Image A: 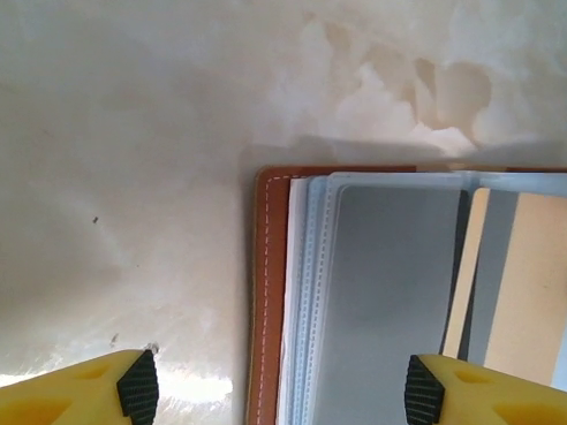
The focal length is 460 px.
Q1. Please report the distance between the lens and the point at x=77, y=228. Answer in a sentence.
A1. From where the picture was taken, the point at x=77, y=228 is about 10.7 cm away.

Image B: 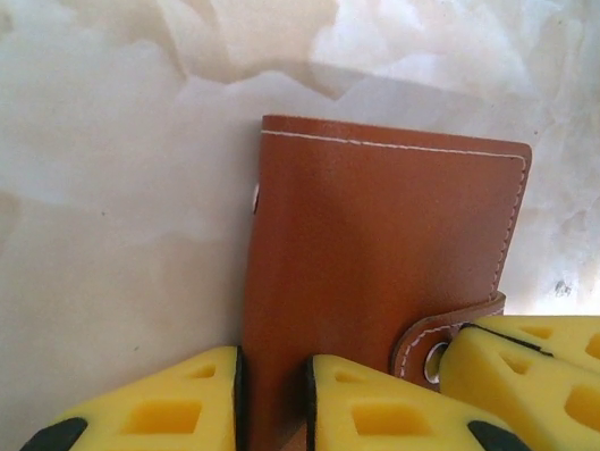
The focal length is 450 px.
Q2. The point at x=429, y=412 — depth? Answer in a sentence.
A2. In camera coordinates, the point at x=429, y=412 has a depth of 6.8 cm.

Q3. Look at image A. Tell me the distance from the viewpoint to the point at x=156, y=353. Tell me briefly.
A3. The camera depth at the point at x=156, y=353 is 12.2 cm.

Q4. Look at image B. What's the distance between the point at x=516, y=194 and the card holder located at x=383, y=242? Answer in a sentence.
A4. Taking depth into account, the point at x=516, y=194 and the card holder located at x=383, y=242 are 4.3 cm apart.

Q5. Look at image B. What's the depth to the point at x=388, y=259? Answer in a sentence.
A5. The camera is separated from the point at x=388, y=259 by 9.5 cm.

